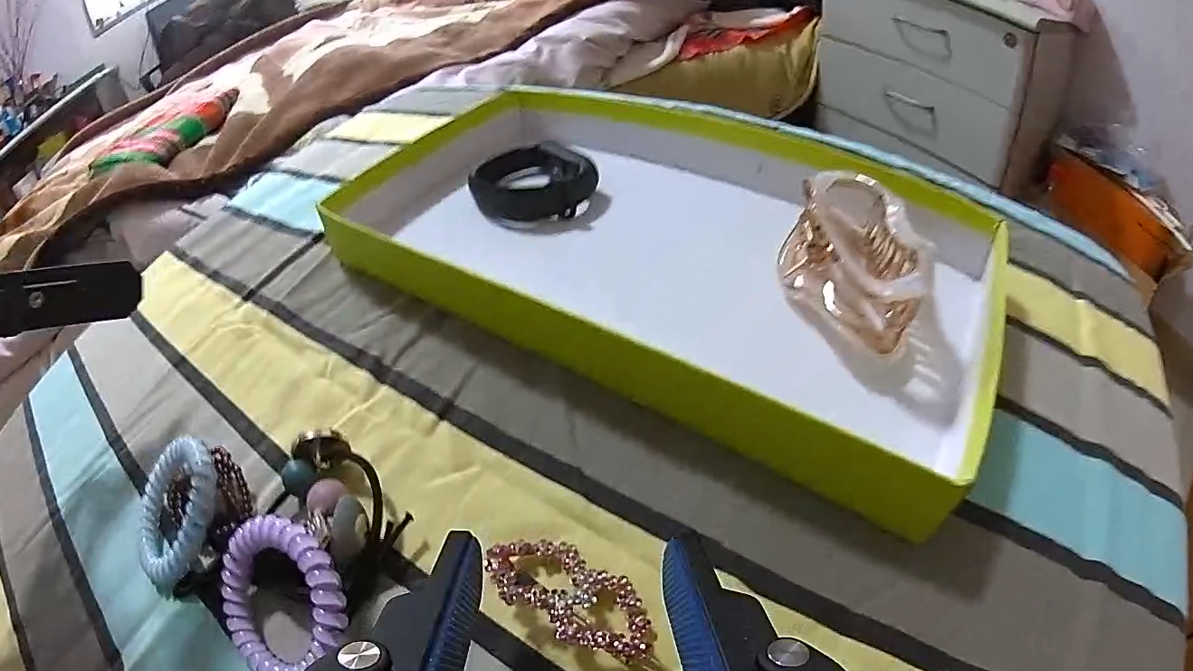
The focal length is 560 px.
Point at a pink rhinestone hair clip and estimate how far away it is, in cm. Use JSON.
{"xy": [629, 645], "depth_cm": 13.0}
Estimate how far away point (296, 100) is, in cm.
61.2
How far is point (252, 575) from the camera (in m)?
0.147
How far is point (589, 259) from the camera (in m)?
0.227
